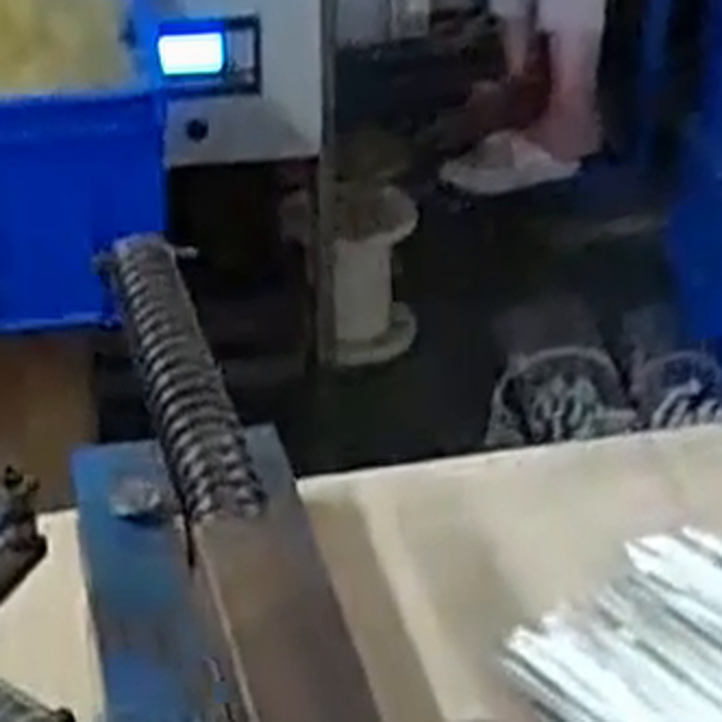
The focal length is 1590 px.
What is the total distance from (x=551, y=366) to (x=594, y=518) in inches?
72.77

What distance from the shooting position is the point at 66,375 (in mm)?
1652

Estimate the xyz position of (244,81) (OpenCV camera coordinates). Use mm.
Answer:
(-156, -370, 2141)

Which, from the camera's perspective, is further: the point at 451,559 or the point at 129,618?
the point at 451,559

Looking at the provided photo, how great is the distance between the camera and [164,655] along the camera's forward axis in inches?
25.65

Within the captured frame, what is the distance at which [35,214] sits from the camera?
5.357ft

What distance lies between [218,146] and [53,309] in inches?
23.07

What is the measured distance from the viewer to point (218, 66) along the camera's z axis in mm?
2142

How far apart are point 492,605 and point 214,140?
1.470m

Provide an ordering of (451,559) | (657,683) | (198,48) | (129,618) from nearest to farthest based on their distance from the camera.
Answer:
(657,683) → (129,618) → (451,559) → (198,48)

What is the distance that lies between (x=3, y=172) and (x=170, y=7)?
56.8 cm

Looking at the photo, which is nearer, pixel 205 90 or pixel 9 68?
pixel 9 68

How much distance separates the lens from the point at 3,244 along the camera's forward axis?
1.656 metres

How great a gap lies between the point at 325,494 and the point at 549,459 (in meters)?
0.120

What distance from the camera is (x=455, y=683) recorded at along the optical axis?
703 mm

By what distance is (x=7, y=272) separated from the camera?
1.670m

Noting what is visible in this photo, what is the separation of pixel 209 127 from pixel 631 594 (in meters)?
1.562

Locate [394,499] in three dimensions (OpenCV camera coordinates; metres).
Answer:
(0.017, 0.071, 0.828)

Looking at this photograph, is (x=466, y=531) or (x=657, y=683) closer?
(x=657, y=683)

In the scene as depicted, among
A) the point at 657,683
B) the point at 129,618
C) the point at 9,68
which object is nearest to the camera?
the point at 657,683

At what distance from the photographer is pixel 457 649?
716mm

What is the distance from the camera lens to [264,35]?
2.106m

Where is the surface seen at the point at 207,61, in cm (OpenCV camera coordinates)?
(-20.5, -39.8, 214.4)
